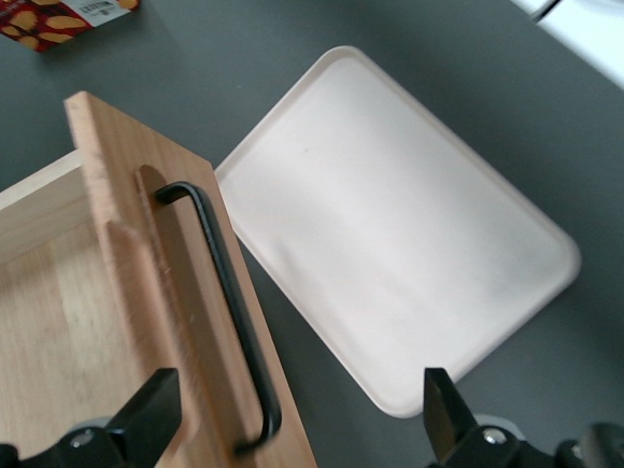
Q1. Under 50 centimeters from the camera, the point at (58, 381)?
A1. yep

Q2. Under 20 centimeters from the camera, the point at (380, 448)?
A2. nope

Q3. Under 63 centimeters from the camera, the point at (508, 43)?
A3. yep

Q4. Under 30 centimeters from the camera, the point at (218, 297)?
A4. yep

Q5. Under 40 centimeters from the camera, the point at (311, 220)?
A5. nope

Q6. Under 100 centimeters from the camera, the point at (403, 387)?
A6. yep

